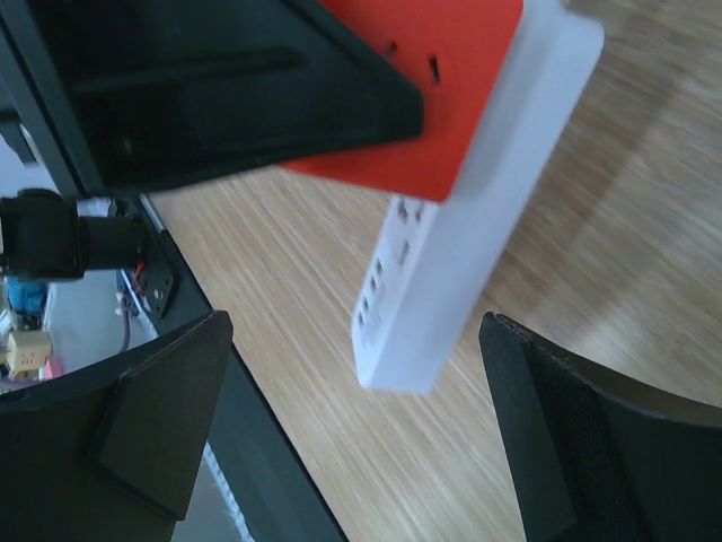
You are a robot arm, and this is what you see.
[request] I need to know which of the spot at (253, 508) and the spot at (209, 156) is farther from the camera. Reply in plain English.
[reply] Between the spot at (253, 508) and the spot at (209, 156), the more distant from the lens is the spot at (253, 508).
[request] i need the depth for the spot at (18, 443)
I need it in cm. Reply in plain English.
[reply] Relative to the camera, the spot at (18, 443) sits at a depth of 6.1 cm.
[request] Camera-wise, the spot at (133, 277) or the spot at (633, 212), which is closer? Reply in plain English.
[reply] Of the spot at (133, 277) and the spot at (633, 212), nearest the camera position is the spot at (633, 212).
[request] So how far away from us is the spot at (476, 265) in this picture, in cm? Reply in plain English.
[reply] Relative to the camera, the spot at (476, 265) sits at a depth of 16.7 cm.
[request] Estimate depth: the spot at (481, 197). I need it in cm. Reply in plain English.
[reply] The spot at (481, 197) lies at roughly 15.0 cm from the camera.
